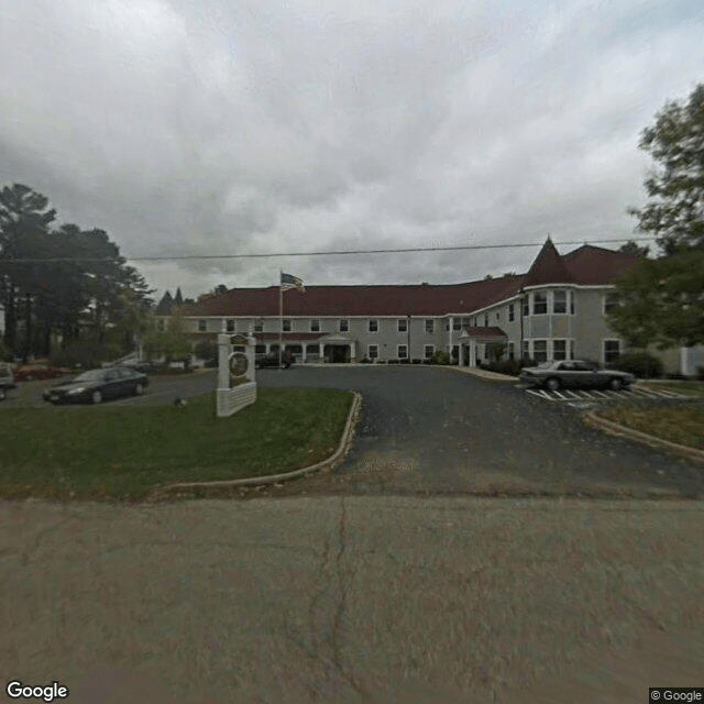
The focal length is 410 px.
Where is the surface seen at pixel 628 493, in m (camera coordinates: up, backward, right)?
(-1.83, -5.38, 3.59)

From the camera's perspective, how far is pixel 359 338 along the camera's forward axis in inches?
1849

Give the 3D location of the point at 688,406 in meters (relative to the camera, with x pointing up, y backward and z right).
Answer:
(-1.67, -12.73, 10.32)

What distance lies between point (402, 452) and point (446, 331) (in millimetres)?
39361

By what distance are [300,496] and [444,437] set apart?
443cm

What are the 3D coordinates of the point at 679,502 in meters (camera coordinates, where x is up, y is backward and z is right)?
(-1.83, -5.06, 4.00)

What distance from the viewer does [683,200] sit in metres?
9.88

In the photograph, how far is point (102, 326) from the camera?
1662 inches

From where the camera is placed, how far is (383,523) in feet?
14.5

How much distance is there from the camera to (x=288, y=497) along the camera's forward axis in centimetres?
536

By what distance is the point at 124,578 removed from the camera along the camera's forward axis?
3359 mm

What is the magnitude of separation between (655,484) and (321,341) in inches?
1566

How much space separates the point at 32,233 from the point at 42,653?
1749 inches

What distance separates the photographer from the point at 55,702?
2166 millimetres

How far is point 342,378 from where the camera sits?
24812 mm

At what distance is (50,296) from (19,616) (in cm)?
4485

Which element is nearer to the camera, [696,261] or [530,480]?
[530,480]

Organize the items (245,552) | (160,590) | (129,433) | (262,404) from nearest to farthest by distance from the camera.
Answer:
(160,590) → (245,552) → (129,433) → (262,404)

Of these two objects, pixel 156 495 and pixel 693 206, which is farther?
pixel 693 206

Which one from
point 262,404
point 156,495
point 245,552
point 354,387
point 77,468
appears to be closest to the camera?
point 245,552

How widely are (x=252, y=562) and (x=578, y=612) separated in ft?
8.31

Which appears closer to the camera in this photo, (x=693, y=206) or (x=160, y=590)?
(x=160, y=590)

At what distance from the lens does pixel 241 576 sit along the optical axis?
3.37 meters
